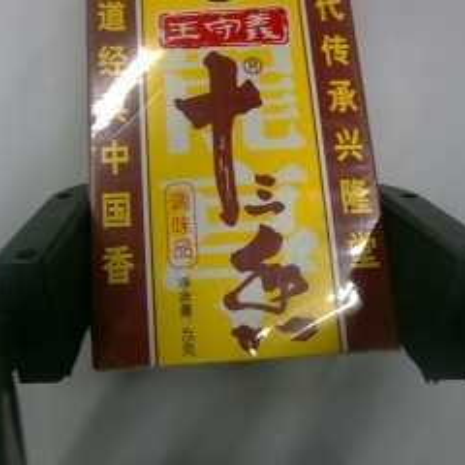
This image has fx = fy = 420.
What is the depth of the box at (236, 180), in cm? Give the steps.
Real size ≈ 5.3 cm
Opposite edges: (91, 184), (374, 177)
Size in the image = sqrt((374 - 91)^2 + (184 - 177)^2) = 283 px
Distance = focal length * real size / size in the image = 420 * 5.3 / 283 = 7.9 cm
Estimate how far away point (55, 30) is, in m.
0.117
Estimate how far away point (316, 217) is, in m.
0.078
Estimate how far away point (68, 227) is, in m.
0.071
